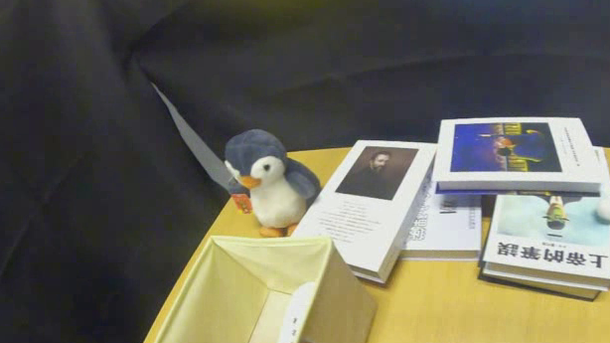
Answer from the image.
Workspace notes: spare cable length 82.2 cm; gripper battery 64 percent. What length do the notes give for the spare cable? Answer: The notes give the spare cable's length as 82.2 cm.
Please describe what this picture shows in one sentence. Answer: A plush penguin, several books and an open cream-coloured box are on a yellowish wooden table in front of dark fabric.
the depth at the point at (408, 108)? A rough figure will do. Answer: 685 millimeters
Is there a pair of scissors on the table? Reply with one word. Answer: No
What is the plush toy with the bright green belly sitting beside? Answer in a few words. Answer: Its belly is white; it's beside a book.
